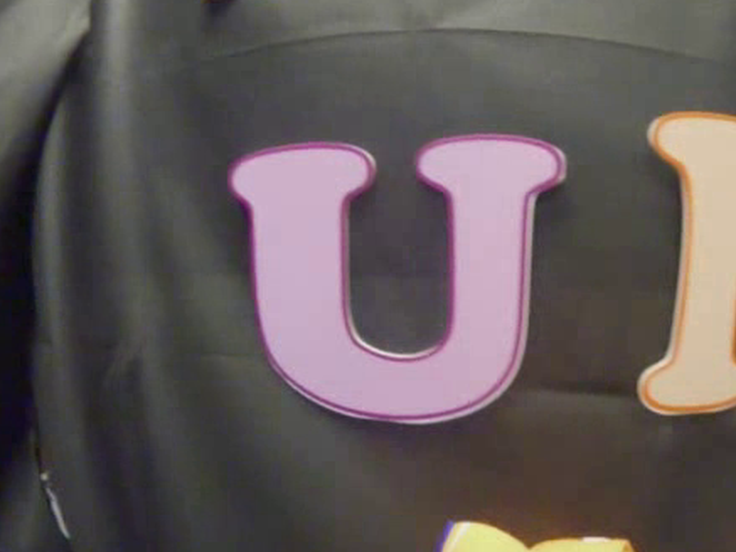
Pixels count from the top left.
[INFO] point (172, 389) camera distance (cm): 56
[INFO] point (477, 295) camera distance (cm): 46
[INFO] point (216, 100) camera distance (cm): 53
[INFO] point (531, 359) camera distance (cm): 45
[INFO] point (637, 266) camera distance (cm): 42
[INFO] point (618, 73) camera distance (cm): 42
